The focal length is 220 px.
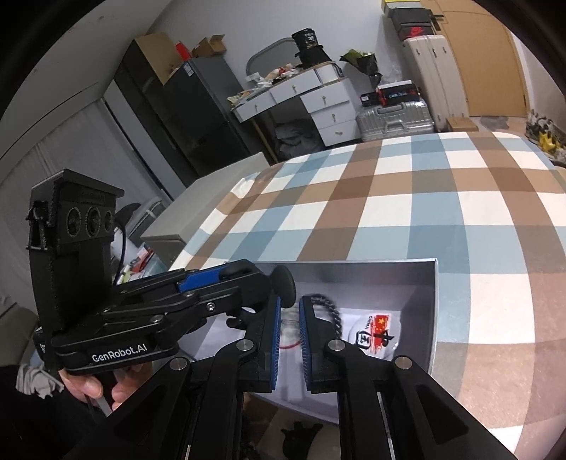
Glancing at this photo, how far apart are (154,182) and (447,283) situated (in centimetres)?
347.5

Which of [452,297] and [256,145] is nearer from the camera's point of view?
[452,297]

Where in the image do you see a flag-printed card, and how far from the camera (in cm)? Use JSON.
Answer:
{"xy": [379, 333], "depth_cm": 14.3}

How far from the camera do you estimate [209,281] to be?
0.15 metres

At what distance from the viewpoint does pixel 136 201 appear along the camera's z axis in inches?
105.98

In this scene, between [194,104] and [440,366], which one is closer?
[440,366]

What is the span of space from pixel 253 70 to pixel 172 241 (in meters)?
1.98

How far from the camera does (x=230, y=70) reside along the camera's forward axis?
1.63 metres

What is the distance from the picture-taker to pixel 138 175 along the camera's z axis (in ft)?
8.63

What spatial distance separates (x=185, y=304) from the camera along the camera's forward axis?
9.9 centimetres

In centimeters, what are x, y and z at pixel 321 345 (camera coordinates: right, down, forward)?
(1.3, 4.0, 8.0)

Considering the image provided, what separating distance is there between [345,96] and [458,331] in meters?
1.59

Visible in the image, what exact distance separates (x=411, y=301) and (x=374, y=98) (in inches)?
55.97

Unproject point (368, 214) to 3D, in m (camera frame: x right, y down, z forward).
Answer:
(0.099, -0.038, 0.258)

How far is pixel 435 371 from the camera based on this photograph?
106 mm

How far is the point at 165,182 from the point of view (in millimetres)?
2710

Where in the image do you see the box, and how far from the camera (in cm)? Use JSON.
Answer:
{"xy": [433, 304], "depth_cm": 9.2}

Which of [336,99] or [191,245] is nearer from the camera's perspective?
[191,245]

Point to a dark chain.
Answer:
(331,311)

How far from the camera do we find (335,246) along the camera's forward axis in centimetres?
24.5
